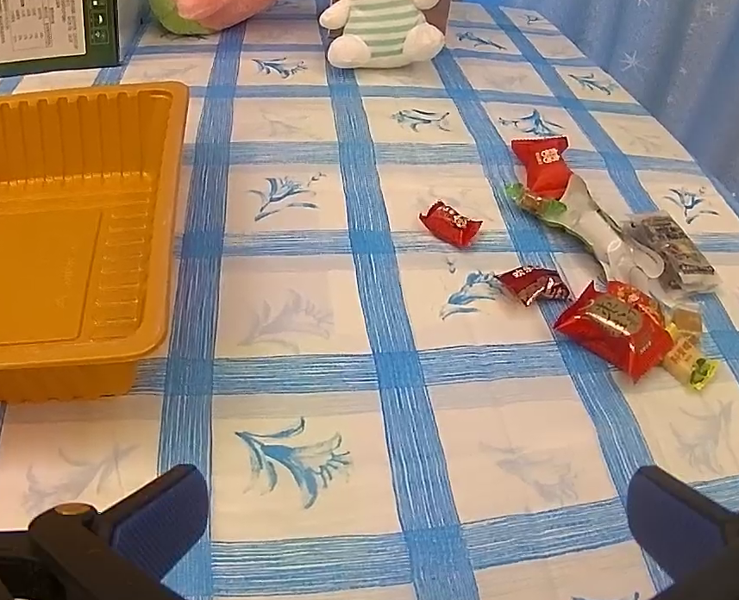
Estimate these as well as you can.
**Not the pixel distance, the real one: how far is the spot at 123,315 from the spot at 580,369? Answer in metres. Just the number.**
0.280

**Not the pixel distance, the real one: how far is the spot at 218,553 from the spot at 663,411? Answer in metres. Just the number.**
0.264

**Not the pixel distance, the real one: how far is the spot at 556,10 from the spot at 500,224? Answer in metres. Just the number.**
0.583

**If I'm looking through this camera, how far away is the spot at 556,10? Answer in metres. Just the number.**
0.876

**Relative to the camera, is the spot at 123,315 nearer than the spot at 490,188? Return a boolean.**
True

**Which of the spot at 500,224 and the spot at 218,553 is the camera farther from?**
spot at 500,224

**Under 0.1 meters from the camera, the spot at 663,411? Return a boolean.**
False

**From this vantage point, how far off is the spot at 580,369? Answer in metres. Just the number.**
0.376

